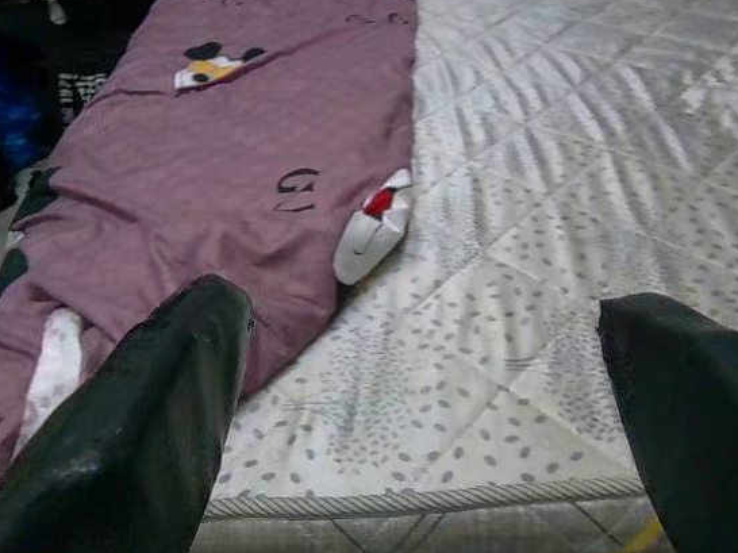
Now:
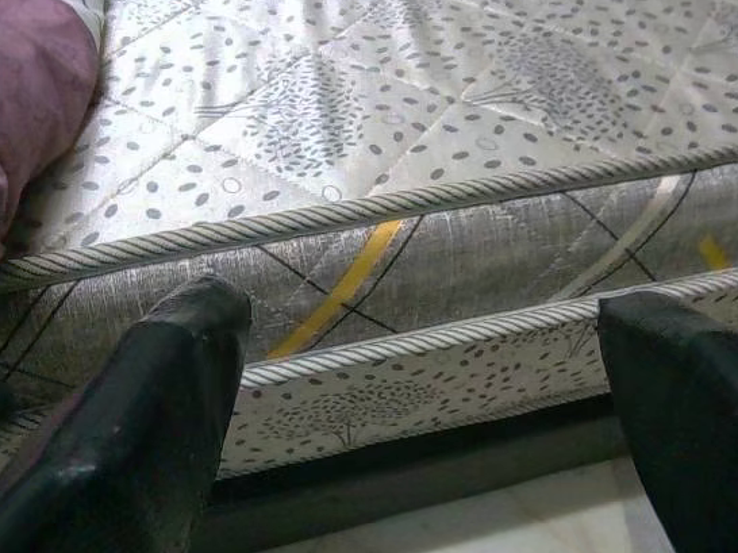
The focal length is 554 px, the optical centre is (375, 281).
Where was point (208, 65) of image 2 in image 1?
[506, 316]
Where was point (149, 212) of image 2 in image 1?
[485, 459]
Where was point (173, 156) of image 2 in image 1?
[495, 406]
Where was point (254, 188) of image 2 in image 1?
[564, 447]
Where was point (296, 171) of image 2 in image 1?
[593, 434]
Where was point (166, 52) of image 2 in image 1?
[472, 299]
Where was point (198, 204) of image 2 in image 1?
[522, 457]
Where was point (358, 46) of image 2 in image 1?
hidden
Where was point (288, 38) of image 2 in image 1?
[564, 291]
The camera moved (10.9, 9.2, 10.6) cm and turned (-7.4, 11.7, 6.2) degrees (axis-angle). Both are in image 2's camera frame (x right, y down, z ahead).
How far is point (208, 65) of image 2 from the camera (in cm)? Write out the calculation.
In image 1: (506, 316)
Lens distortion: small
With the camera's turn undone = (506, 316) rotated by (7.4, -11.7, -6.2) degrees = (390, 236)
Parallax in x = 390 - 208 = 182 px
Pixels from centre = 390 - 375 = 15 px
Depth = (focal length * move right - pixels from centre * move ahead) / parallax = (554 * 10.9 - 15 * 10.6) / 182 = (6038.6 - 159) / 182 = 5879.6 / 182 = 32.3 cm
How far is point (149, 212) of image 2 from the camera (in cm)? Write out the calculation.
In image 1: (485, 459)
Lens distortion: small
With the camera's turn undone = (485, 459) rotated by (7.4, -11.7, -6.2) degrees = (383, 374)
Parallax in x = 383 - 149 = 234 px
Pixels from centre = 383 - 375 = 8 px
Depth = (focal length * move right - pixels from centre * move ahead) / parallax = (554 * 10.9 - 8 * 10.6) / 234 = (6038.6 - 84.8) / 234 = 5953.8 / 234 = 25.4 cm
